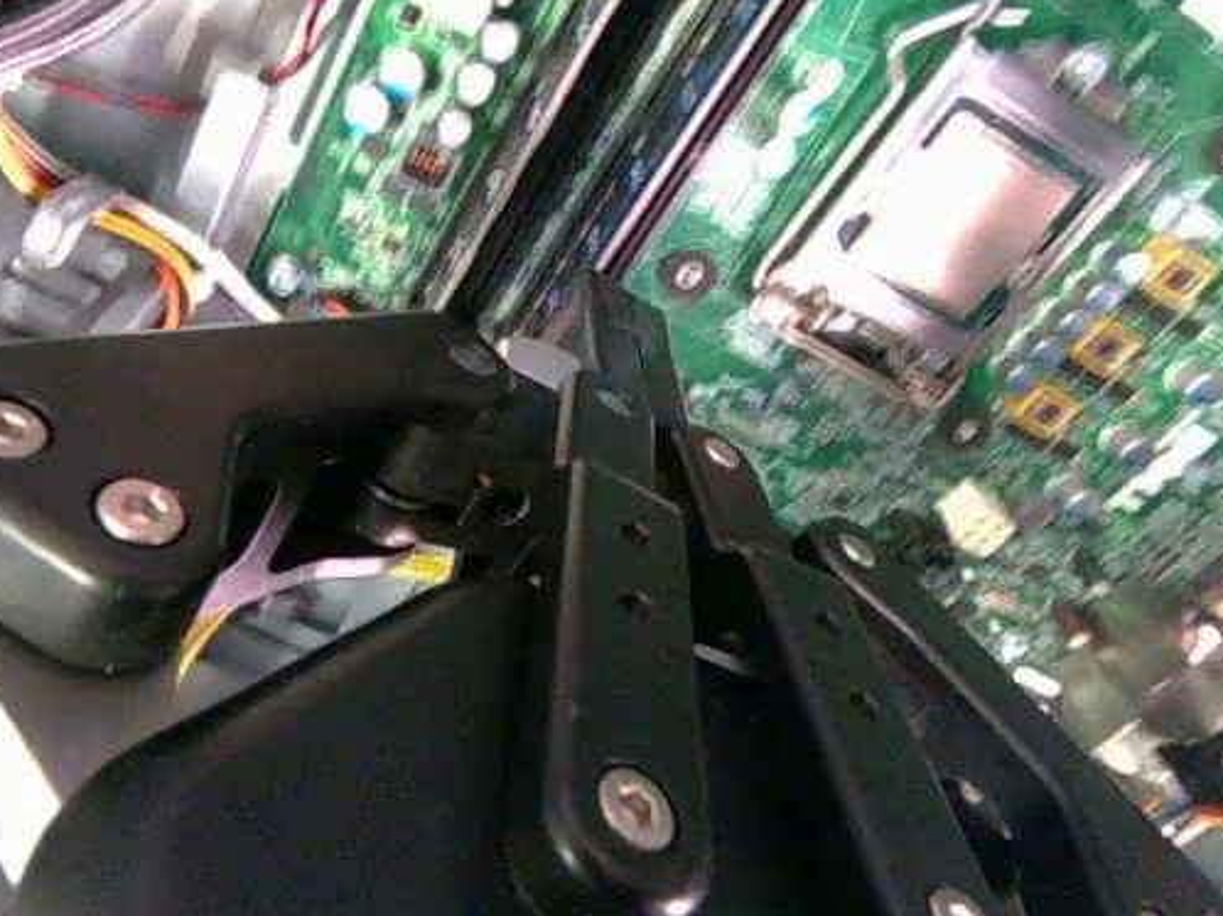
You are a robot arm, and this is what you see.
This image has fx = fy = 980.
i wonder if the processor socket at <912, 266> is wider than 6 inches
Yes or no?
no
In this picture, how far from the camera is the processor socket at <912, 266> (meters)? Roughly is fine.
about 0.20 meters
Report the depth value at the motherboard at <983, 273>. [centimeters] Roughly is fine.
about 19 centimeters
